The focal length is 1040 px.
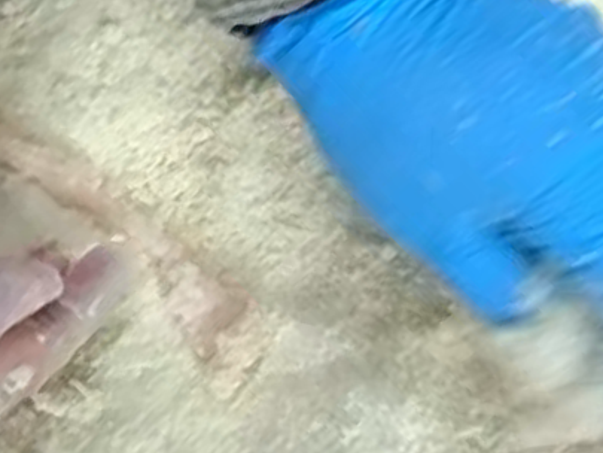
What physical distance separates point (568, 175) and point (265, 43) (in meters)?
0.093

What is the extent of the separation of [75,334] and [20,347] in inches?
0.86

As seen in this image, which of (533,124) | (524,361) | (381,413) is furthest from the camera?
(381,413)

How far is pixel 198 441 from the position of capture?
403 mm

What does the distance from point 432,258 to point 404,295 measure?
8.9 cm

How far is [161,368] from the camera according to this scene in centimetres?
40.7

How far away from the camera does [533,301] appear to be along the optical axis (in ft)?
1.001

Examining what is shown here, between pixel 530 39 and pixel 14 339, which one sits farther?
pixel 14 339

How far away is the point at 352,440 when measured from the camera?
0.391 m

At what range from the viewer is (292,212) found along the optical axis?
1.361ft

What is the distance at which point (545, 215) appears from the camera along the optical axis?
28.3cm

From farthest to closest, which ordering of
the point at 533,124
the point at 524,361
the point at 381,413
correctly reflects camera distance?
the point at 381,413, the point at 524,361, the point at 533,124

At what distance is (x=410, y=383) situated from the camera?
15.59 inches

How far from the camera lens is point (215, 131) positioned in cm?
40.8

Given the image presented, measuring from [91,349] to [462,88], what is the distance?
19.5 centimetres

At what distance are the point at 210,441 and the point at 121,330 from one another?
0.185 ft

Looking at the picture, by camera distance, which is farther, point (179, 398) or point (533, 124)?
point (179, 398)

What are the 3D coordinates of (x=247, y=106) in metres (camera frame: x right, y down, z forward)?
(-0.021, -0.047, 0.408)

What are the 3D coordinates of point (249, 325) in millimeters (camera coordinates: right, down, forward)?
(-20, 38, 397)

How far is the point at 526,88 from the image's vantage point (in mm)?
282

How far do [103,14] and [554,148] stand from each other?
0.664ft

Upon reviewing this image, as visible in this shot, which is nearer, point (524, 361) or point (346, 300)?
point (524, 361)

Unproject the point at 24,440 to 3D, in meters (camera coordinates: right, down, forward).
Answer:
(-0.108, 0.084, 0.401)
